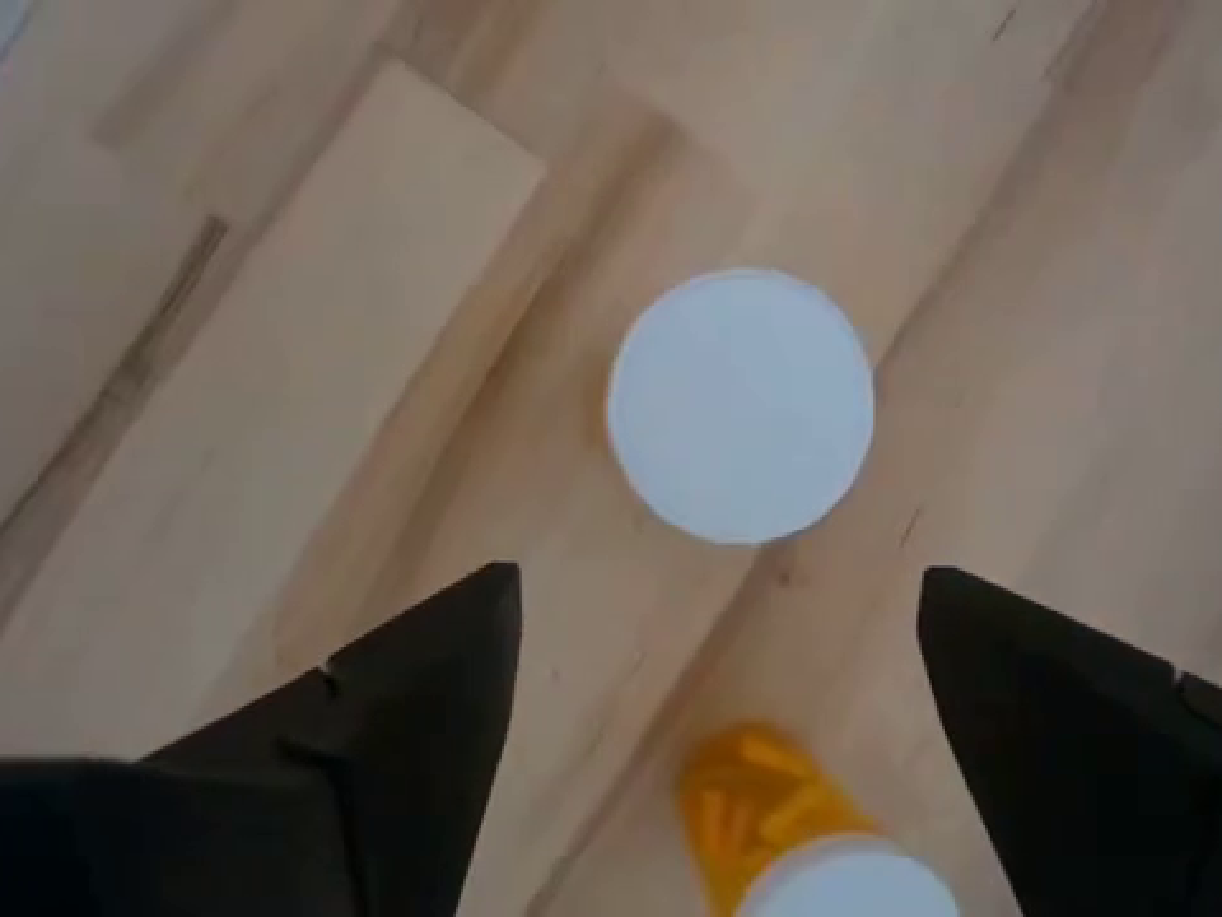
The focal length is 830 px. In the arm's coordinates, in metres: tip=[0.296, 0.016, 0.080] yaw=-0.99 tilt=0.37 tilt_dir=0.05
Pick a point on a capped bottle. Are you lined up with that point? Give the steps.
Capped bottle: at (742, 406)
Going straight down, the gripper lands at: (634, 539)
Offset right in the image ~ 0.009 m
Offset up in the image ~ 0.028 m
Image right, in the arm's axes = (cos(yaw), sin(yaw)) = (cos(-0.99), sin(-0.99)) = (0.549, -0.836)
Image up, in the arm's axes = (-sin(yaw), cos(yaw)) = (0.836, 0.549)
Move = offset right * image right + offset up * image up = 0.009 * (0.549, -0.836) + 0.028 * (0.836, 0.549) = (0.028, 0.008) m
Target = tip + move = (0.296, 0.016) + (0.028, 0.008) = (0.324, 0.024) m
Length of the move = sqrt(0.028**2 + 0.008**2) = 0.029 m
Lined up (within 0.02 m)? 0.029 >= 0.02, so no
